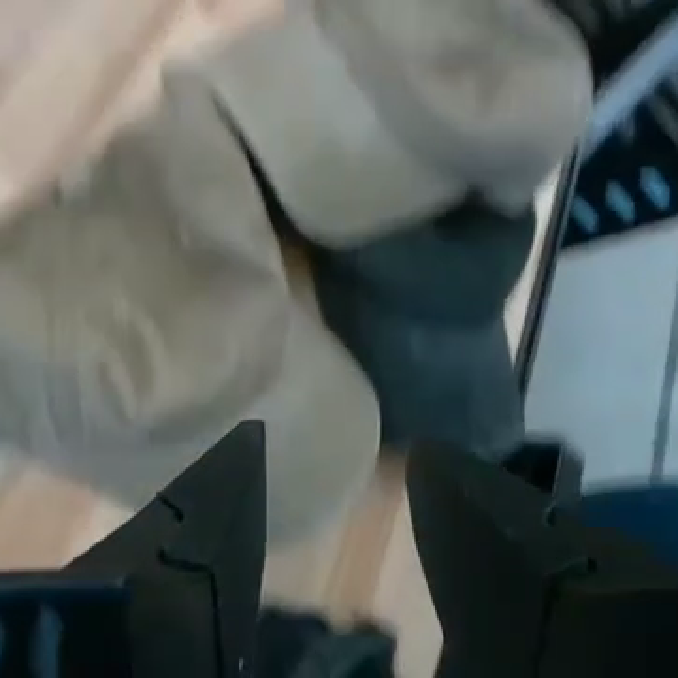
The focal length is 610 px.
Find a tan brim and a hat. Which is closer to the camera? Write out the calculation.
Tan brim: pixel (356, 187), depth ≈ 32.7 cm
Hat: pixel (136, 351), depth ≈ 29.0 cm
Compare the depths: 29.0 < 32.7
Answer: hat
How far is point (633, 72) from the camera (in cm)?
51.8
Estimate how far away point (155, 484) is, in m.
0.309
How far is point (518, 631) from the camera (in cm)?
6.7
